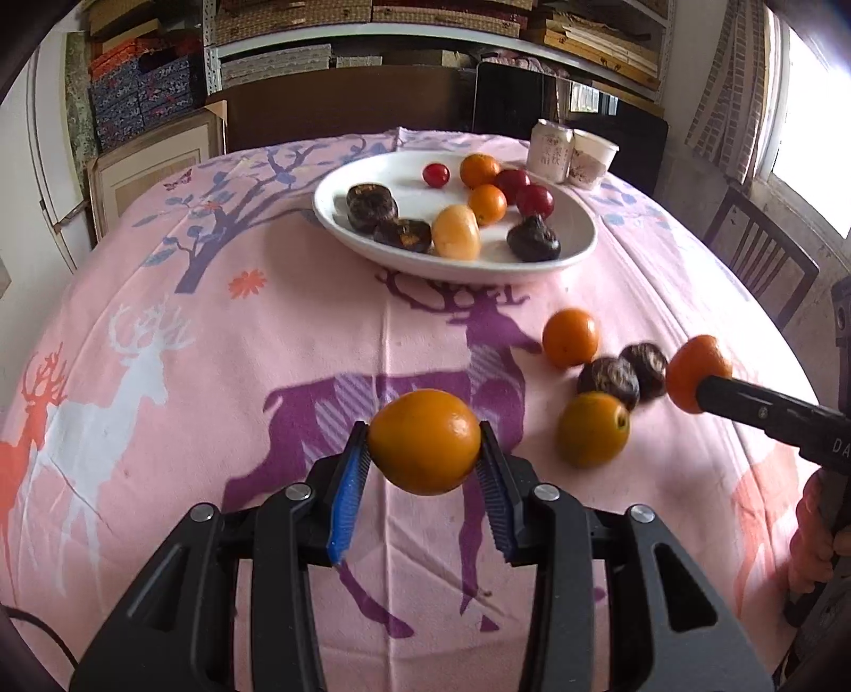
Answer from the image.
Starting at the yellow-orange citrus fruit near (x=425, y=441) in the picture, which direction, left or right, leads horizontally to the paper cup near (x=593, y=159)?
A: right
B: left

A

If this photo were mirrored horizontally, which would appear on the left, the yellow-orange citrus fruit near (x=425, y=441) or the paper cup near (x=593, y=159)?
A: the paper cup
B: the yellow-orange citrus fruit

A

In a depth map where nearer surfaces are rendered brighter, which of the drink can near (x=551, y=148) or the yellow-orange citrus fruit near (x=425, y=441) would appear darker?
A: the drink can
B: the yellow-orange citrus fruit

A

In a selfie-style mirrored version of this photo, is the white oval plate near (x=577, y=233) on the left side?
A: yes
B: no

A

